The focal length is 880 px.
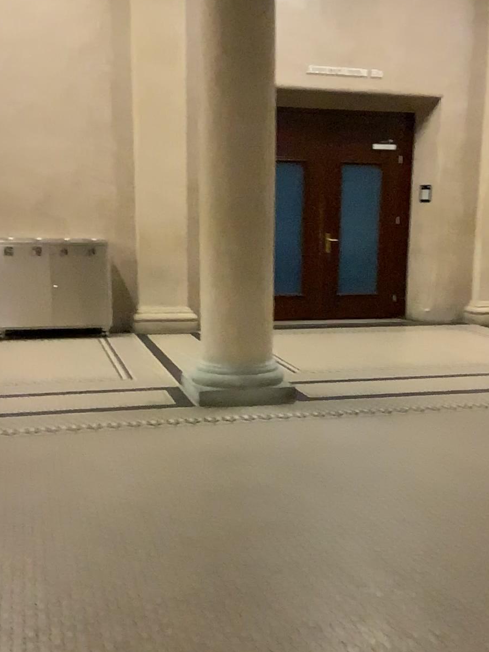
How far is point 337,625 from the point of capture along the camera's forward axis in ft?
9.42

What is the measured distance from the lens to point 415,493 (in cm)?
423

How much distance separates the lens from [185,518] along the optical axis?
3.87 metres

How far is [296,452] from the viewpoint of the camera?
16.1ft

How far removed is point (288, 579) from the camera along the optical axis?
3.22 metres

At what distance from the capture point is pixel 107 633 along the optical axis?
281cm

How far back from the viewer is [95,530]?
371cm
